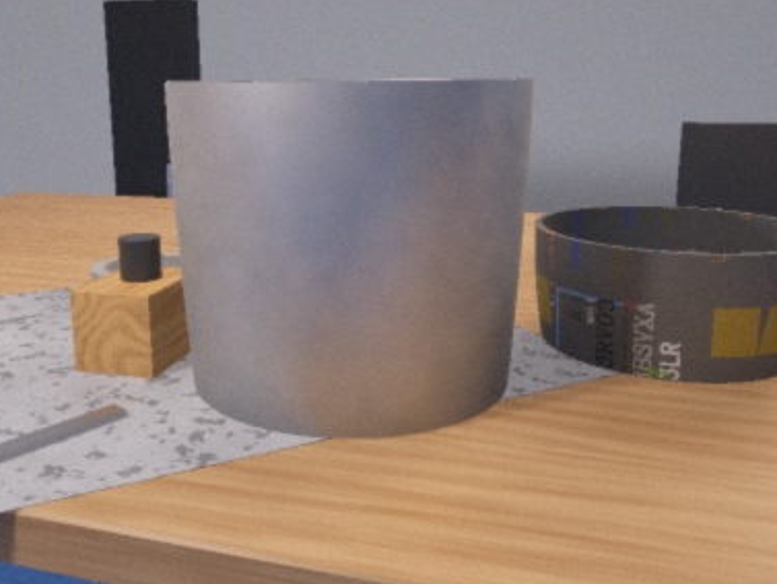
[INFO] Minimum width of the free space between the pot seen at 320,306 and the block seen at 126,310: 1.4 cm
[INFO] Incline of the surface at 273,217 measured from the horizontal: 88 deg
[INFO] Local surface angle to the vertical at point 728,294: 3 deg
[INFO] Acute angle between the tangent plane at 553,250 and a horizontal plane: 88 deg
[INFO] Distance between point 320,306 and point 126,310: 15.8 cm
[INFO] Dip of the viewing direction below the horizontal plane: 15 deg
